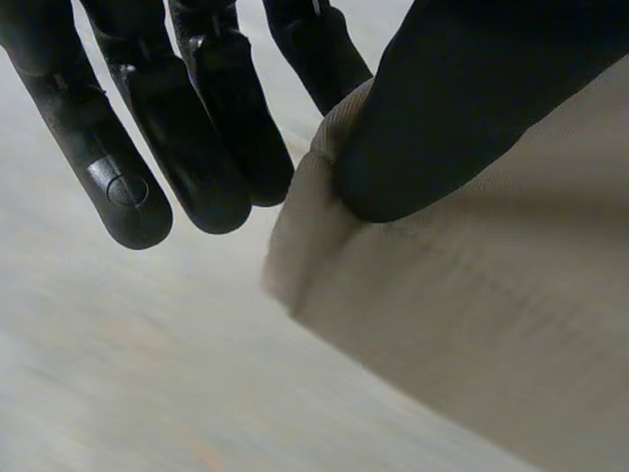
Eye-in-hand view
### Depth-wise, point (263, 336) or point (43, 183): which comes first?
point (263, 336)

### Quick one: depth of point (40, 265), in meters?
0.670 m

### Can you tell if point (48, 182) is closer to the camera than point (183, 357)?
no

### What depth would a depth sensor at the camera report for point (19, 469), in meters?
0.603 m

